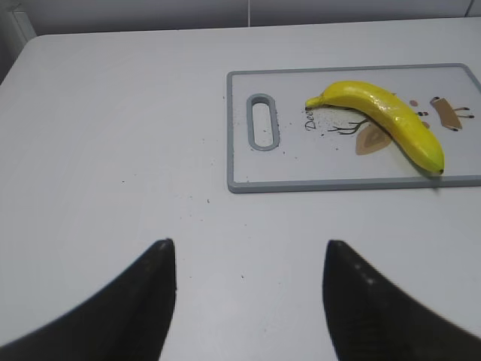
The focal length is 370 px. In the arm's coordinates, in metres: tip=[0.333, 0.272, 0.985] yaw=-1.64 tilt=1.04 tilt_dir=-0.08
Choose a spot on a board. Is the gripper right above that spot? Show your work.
Board: pixel (296, 150)
Going straight down, the gripper lands: below the picture
Gap right in the picture ≈ 0.067 m
Gap up in the picture ≈ 0.258 m
Picture right, in the arm's axes = (cos(yaw), sin(yaw)) = (cos(-1.64), sin(-1.64)) = (-0.069, -0.998)
Picture up, in the arm's axes = (-sin(yaw), cos(yaw)) = (0.998, -0.069)
Move = gap right × picture right + gap up × picture up = 0.067 × (-0.069, -0.998) + 0.258 × (0.998, -0.069) = (0.253, -0.085) m
New position = tip + move = (0.333, 0.272) + (0.253, -0.085) = (0.586, 0.187) m
Distance to move = √(0.253² + (-0.085)²) = 0.267 m
Lined up (within 0.02 m)? 0.267 ≥ 0.02, so no
